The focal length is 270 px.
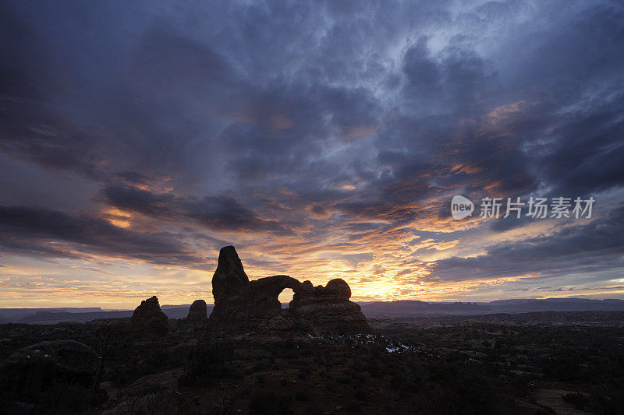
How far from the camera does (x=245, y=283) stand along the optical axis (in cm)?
5225

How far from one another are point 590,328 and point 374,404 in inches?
3101

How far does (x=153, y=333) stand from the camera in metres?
39.2

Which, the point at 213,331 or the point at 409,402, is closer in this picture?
the point at 409,402

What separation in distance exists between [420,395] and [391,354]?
13.1 m

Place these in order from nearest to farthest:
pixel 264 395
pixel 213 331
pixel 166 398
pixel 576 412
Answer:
pixel 166 398 → pixel 264 395 → pixel 576 412 → pixel 213 331

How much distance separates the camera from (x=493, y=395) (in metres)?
12.5

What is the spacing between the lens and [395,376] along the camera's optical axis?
1811 centimetres

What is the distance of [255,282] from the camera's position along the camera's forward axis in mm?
48594

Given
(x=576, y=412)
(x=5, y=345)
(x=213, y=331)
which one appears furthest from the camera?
(x=213, y=331)

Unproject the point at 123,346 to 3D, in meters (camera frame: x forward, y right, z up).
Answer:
(30.84, -21.56, -15.98)

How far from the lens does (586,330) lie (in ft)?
192

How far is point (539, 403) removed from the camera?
52.0 ft

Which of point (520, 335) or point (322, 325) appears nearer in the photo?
point (322, 325)

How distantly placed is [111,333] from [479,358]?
3442 centimetres

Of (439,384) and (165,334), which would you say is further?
(165,334)

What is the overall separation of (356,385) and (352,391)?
99 cm

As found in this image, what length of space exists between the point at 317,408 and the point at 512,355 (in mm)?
32043

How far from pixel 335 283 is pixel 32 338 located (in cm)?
4517

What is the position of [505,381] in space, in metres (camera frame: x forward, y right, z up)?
(20.27, 14.52, -13.08)

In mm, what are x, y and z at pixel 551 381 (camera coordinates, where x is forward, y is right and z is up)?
(21375, 18961, -13796)

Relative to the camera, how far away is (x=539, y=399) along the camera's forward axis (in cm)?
1672

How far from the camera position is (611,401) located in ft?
48.5
